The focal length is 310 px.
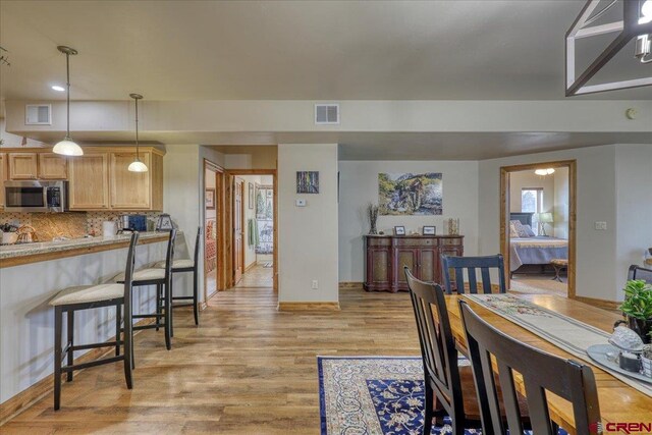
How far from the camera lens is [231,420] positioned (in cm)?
198

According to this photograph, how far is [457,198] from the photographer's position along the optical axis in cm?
568

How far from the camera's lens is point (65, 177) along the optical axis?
400 cm

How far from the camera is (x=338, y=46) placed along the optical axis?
252cm

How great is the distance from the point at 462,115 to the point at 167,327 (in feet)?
12.9

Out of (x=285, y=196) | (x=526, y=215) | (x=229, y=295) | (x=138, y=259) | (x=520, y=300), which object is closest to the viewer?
(x=520, y=300)

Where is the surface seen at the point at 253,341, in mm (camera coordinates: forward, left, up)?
(3178, 749, -1278)

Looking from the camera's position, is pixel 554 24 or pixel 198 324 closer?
pixel 554 24

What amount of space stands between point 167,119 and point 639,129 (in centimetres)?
555

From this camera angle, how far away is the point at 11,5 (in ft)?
6.66

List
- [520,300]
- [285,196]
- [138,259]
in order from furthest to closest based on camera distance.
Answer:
[285,196] → [138,259] → [520,300]

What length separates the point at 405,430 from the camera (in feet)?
6.21

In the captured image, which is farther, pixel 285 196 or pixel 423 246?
pixel 423 246

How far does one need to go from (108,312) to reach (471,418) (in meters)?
3.14

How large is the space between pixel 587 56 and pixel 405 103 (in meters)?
1.65

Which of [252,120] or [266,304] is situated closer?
[252,120]

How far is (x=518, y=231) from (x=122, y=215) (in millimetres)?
8464

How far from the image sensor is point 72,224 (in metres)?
4.34

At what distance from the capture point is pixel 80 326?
2.61m

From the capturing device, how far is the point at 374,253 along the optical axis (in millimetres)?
5184

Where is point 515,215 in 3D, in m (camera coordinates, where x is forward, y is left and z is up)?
(8.60, -5.29, 0.06)

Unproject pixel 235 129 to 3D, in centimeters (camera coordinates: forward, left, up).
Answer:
(367, 107, 104)

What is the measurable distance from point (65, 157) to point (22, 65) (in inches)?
57.1
